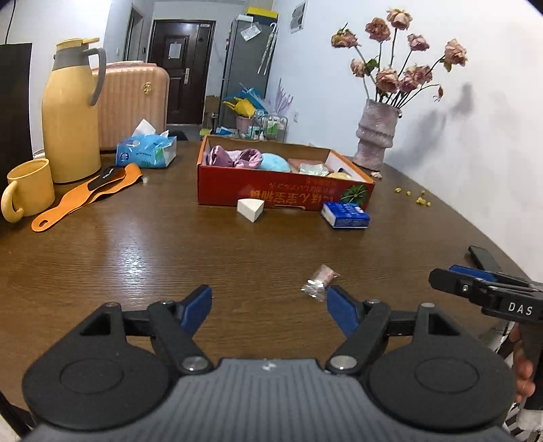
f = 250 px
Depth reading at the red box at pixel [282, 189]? 42.3 cm
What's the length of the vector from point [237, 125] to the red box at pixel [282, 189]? 271.9 cm
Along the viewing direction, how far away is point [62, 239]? 27.3 cm
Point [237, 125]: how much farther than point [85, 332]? 278.9 cm
